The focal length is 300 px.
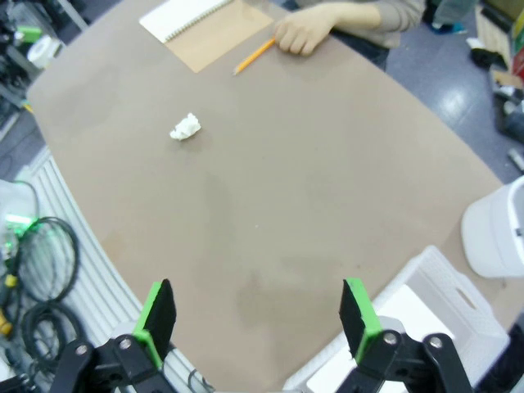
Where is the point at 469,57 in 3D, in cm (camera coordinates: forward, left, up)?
(145.0, -136.8, 96.4)

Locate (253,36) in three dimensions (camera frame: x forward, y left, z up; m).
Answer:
(0.543, 0.018, 0.343)

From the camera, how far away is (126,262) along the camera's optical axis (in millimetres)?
459

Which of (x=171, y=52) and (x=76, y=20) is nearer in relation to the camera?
(x=171, y=52)

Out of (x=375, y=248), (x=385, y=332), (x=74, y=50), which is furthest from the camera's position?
(x=74, y=50)

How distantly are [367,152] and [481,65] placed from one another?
5.922ft

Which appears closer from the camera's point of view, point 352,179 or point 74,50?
point 352,179

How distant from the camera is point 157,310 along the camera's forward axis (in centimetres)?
11.0

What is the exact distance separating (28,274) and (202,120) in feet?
2.139

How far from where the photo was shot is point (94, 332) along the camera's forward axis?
57.2cm

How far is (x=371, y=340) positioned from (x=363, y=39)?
81.6cm

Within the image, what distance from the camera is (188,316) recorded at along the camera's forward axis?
0.429 metres

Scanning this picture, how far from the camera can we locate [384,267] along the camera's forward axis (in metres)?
0.414

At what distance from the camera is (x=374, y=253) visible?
0.421 metres

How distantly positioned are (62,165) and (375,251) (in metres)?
0.617

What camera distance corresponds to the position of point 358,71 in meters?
0.497

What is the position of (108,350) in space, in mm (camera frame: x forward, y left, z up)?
(90, 57, -54)

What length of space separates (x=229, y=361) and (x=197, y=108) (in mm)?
431

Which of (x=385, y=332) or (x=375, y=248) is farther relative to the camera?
(x=375, y=248)

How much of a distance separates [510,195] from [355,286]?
1.076 ft

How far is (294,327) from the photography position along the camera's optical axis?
40.9 cm

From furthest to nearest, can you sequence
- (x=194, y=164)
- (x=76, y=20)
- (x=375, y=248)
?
1. (x=76, y=20)
2. (x=194, y=164)
3. (x=375, y=248)

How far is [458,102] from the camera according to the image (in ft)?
4.565
